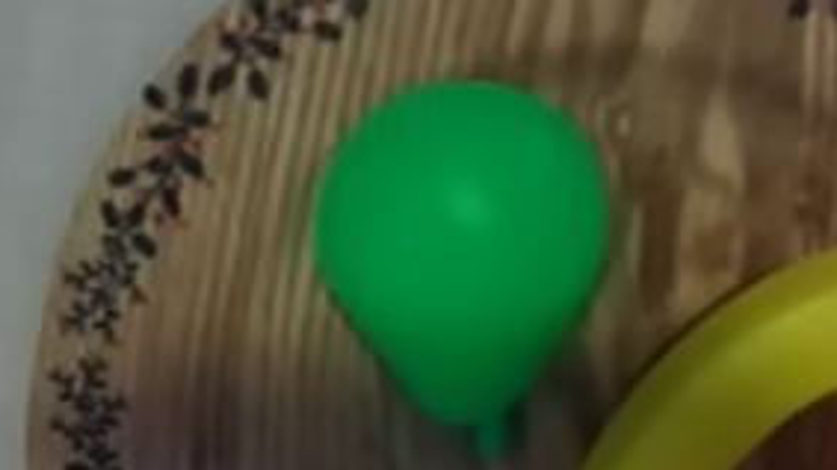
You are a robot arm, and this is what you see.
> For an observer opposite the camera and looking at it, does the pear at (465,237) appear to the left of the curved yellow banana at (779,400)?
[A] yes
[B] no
[B] no
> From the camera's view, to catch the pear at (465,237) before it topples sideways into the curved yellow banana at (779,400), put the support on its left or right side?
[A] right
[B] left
[A] right
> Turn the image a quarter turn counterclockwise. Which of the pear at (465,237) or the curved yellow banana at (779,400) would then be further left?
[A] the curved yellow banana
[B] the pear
[B] the pear
